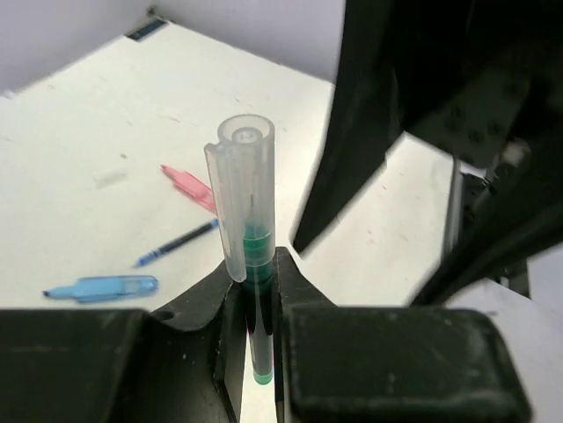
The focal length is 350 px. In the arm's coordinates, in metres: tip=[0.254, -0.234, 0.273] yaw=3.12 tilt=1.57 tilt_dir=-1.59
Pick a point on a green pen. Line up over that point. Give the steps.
Green pen: at (241, 160)
Going straight down, the gripper lands at: (229, 390)
Gap right in the image: about -0.013 m (as if seen from straight overhead; perspective puts the point's pixel right of the landing spot)
Gap up in the image: about -0.031 m (as if seen from straight overhead; perspective puts the point's pixel above the landing spot)
Image right, in the arm's axes = (cos(yaw), sin(yaw)) = (cos(3.12), sin(3.12)) = (-1.000, 0.022)
Image up, in the arm's axes = (-sin(yaw), cos(yaw)) = (-0.022, -1.000)
Move = gap right * image right + gap up * image up = -0.013 * (-1.000, 0.022) + (-0.031) * (-0.022, -1.000) = (0.014, 0.031) m
New position = tip + move = (0.254, -0.234) + (0.014, 0.031) = (0.268, -0.203) m
Distance to move = sqrt(0.014^2 + 0.031^2) = 0.034 m
Already lined up (within 0.02 m)? 0.034 >= 0.02, so no
